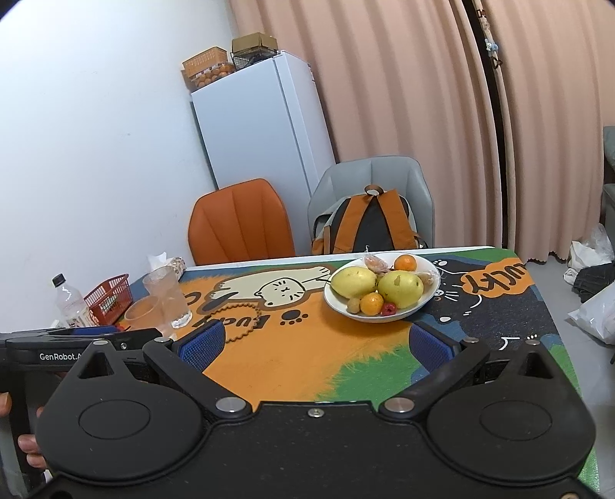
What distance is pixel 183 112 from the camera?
119.5cm

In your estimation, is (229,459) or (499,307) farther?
(499,307)

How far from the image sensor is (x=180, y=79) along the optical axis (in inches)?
44.91

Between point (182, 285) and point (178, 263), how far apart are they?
3.74 inches

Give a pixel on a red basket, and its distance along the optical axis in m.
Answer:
(110, 298), 0.674 m

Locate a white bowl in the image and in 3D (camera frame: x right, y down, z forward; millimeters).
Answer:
(431, 265), at (209, 23, 494)

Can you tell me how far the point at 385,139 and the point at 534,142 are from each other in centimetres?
90.9

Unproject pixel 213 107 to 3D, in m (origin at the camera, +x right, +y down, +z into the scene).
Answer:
(-0.501, -0.706, 1.201)

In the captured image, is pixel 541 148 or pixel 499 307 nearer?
pixel 499 307

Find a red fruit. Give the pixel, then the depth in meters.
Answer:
(389, 308), 0.436 meters

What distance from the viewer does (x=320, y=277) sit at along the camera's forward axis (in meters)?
0.63

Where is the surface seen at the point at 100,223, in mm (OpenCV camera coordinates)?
(-758, -104, 793)

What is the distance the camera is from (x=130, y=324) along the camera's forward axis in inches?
18.03

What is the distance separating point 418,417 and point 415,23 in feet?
5.78

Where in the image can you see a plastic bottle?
(69, 303)

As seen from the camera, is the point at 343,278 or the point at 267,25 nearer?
the point at 343,278

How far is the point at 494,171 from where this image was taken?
4.425 feet

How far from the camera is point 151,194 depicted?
102.9 centimetres

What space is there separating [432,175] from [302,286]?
1252 millimetres

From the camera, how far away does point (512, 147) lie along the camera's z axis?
4.115ft

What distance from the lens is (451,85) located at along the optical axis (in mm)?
1251
